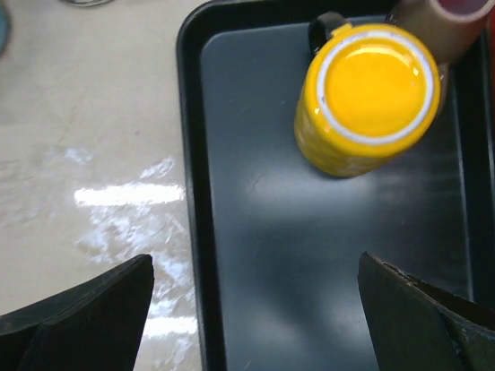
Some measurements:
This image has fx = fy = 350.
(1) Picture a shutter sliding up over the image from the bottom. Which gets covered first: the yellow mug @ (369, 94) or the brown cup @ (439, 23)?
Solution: the yellow mug
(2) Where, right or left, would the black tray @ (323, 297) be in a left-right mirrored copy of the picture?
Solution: left
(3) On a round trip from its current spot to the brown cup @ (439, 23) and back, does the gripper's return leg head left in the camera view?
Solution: yes
